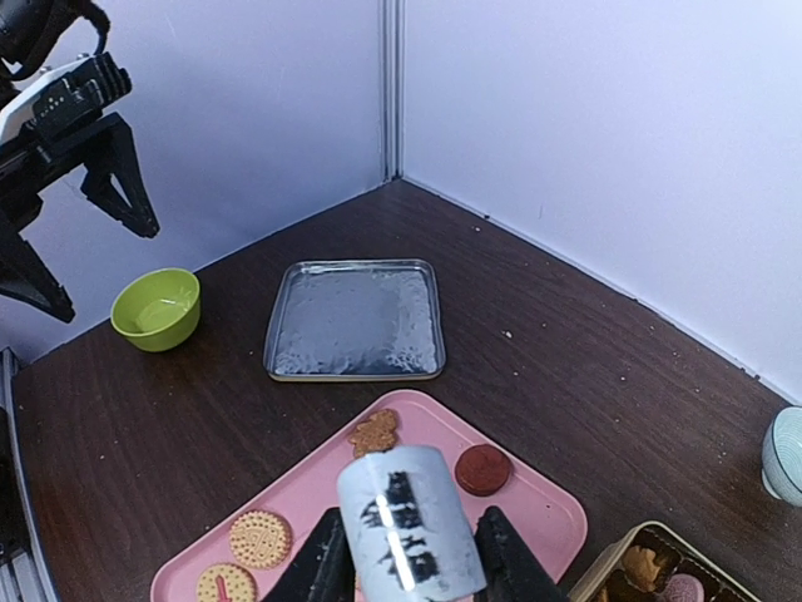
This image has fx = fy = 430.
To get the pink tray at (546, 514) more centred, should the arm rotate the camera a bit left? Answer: no
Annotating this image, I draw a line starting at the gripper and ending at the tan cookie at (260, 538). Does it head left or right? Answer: left
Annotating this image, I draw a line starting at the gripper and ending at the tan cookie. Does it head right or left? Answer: left
